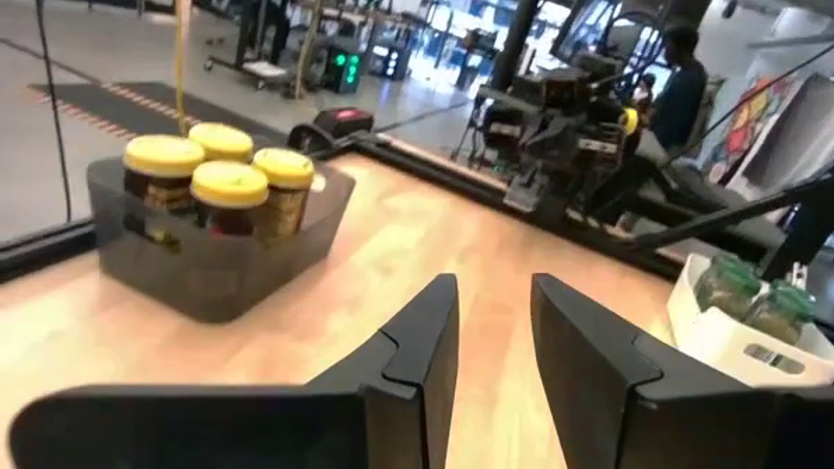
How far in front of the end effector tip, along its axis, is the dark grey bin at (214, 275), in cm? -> 18.7
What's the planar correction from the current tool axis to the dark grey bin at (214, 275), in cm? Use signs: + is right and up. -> [-17.6, -8.8]
